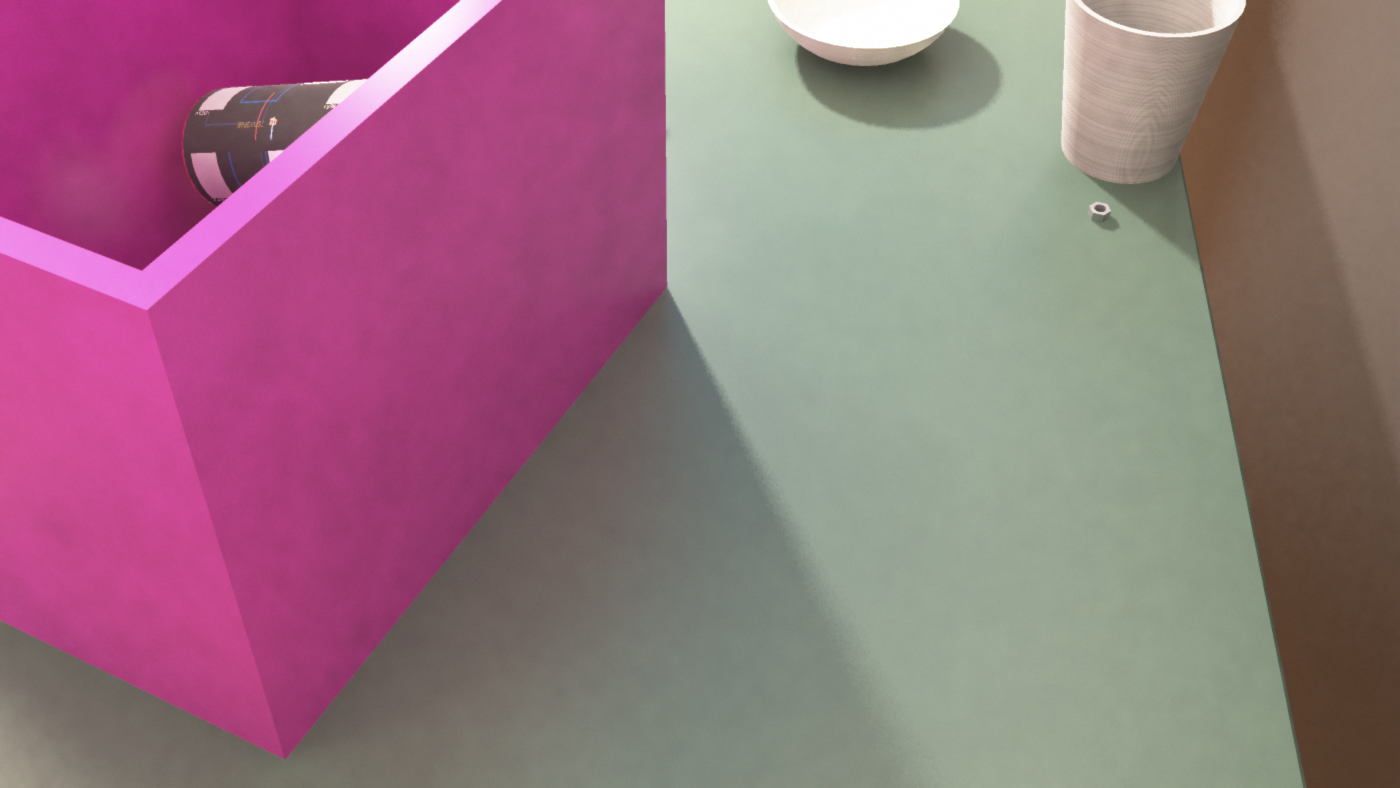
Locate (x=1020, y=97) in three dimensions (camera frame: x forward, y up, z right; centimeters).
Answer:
(90.4, 16.6, 17.9)

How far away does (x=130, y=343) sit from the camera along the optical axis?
1.496 feet

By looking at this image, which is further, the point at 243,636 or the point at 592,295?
the point at 592,295

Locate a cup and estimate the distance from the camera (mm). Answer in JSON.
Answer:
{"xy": [1138, 81], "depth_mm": 795}

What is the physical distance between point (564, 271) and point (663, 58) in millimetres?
103

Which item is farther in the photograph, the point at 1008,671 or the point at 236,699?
the point at 1008,671

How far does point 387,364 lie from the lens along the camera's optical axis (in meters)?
0.567

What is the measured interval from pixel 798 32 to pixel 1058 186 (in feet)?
0.555

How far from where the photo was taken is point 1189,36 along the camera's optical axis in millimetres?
772

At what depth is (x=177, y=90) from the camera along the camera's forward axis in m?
0.704

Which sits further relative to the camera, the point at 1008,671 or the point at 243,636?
the point at 1008,671

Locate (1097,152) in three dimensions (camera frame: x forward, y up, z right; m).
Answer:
(0.839, 0.125, 0.206)

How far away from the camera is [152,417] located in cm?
47.7

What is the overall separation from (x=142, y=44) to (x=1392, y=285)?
2.180 feet

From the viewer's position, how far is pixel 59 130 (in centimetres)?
64.9

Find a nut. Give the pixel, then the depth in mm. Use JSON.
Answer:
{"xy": [1099, 212], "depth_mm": 822}

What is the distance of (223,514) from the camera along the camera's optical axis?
1.660ft

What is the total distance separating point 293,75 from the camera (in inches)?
30.49

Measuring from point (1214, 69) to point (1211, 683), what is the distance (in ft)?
1.095
